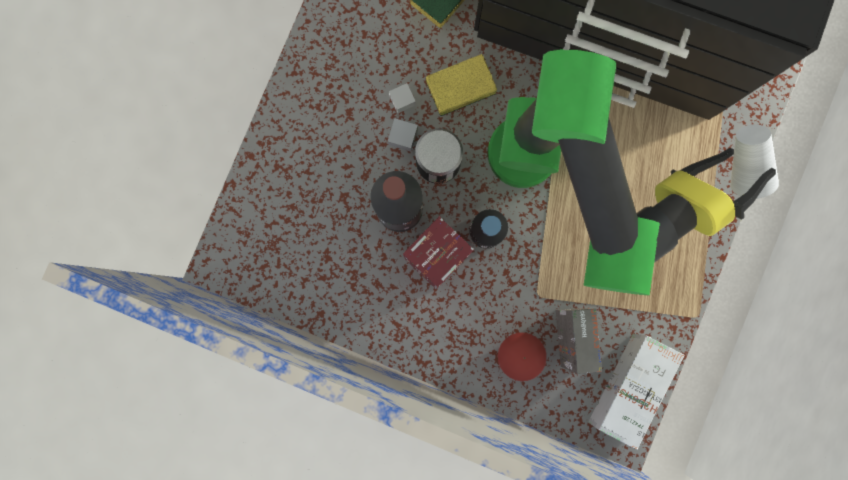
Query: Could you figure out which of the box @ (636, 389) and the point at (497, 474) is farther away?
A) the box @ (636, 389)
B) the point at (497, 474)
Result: B
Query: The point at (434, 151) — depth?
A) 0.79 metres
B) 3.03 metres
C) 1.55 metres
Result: C
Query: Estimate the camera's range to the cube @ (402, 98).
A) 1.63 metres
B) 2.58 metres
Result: A
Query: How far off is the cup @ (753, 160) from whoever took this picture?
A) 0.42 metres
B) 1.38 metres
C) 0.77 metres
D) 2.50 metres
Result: B
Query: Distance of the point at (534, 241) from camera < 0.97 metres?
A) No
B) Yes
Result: A
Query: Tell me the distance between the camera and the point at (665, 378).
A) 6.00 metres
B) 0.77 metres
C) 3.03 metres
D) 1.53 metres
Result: D
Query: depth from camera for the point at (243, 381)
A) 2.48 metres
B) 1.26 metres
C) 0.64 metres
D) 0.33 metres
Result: A
